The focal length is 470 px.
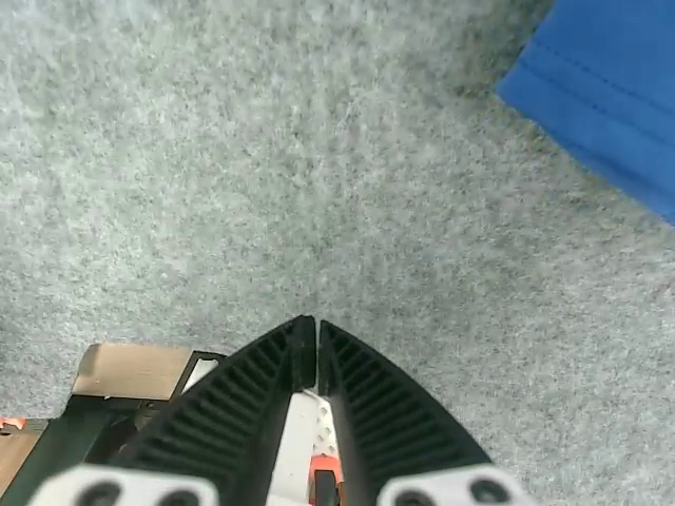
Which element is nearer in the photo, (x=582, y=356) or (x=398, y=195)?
(x=398, y=195)

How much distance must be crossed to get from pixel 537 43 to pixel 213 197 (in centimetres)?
12.1

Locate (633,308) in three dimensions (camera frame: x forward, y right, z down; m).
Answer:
(0.193, 0.116, 0.022)

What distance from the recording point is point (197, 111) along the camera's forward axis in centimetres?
16.5

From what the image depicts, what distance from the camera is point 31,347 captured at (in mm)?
238

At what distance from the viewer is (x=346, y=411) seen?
0.10m

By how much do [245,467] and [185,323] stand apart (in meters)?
0.14

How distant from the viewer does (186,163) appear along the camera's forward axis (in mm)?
176

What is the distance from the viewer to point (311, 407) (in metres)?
0.24

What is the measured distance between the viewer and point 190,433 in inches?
3.45

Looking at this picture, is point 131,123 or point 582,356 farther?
point 582,356

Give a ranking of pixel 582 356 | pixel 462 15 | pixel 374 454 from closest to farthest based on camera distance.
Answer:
pixel 374 454, pixel 462 15, pixel 582 356

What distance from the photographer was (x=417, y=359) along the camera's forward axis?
20.8 centimetres

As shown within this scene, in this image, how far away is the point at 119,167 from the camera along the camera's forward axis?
0.592ft

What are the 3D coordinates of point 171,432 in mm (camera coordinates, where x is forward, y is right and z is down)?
(87, -32, 33)

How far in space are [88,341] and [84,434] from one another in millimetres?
71

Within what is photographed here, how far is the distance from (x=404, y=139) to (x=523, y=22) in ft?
0.16

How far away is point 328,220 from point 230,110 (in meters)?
0.05

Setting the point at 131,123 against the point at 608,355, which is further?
the point at 608,355

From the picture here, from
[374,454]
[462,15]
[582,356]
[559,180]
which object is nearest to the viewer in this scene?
[374,454]

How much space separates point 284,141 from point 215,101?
1.03 inches

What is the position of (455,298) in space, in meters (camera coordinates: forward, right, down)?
(0.193, 0.044, 0.018)

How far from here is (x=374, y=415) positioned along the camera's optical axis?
0.10 m
